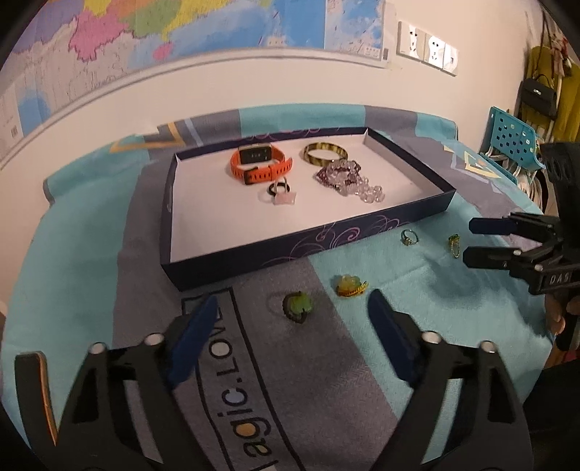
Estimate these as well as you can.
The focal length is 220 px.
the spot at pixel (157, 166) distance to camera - 11.0 inches
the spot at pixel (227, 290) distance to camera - 6.0 inches
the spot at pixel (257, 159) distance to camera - 10.6 inches
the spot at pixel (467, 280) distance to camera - 6.1 inches
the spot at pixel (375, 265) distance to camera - 6.7 inches
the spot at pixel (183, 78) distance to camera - 10.4 inches
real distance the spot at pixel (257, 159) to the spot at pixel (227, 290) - 7.1 inches
